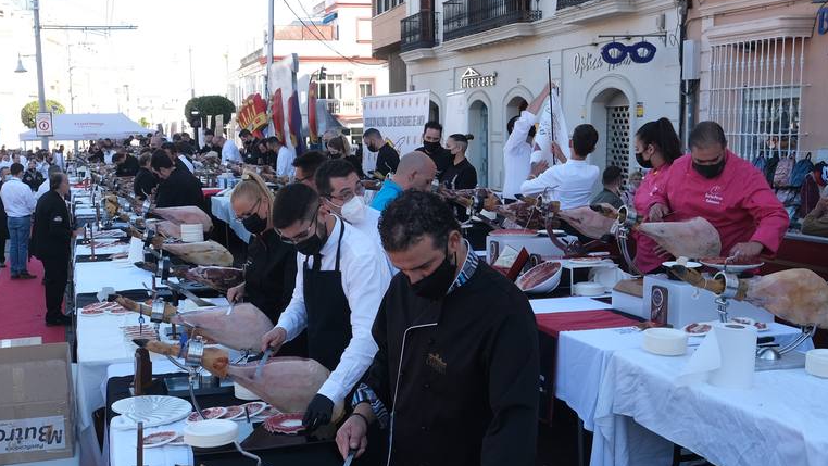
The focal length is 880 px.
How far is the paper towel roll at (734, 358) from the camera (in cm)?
349.6
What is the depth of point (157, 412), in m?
3.537
